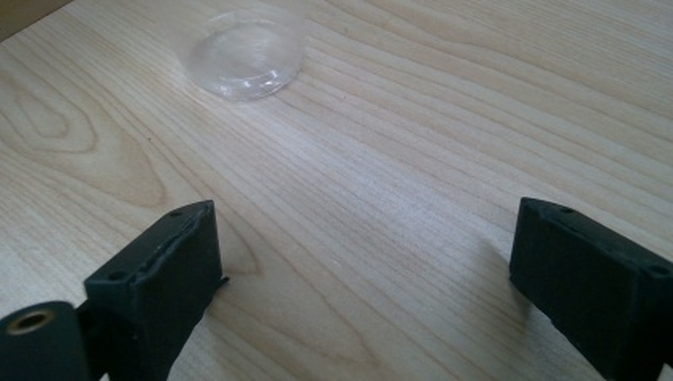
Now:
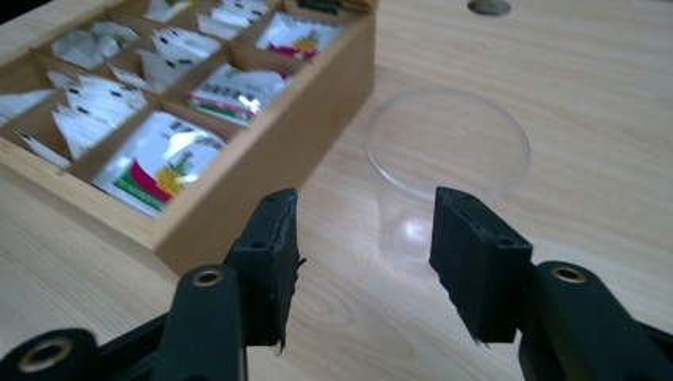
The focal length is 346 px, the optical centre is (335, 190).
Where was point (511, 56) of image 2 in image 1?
out of view
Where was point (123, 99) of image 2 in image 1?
out of view
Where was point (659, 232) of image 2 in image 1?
[631, 80]
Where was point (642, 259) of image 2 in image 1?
[591, 112]
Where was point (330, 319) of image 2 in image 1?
[59, 144]
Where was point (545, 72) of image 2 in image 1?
out of view
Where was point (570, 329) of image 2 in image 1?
on the gripper
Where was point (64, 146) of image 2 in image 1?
out of view
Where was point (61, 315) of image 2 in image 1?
out of view
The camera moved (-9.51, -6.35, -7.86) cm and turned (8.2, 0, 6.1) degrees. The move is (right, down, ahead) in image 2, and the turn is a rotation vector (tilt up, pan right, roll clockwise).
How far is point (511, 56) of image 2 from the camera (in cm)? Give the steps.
Match in image 1: out of view, so can't triangulate
Depth: about 34.4 cm
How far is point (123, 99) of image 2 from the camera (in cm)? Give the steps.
Match in image 1: out of view, so can't triangulate
Depth: about 21.5 cm
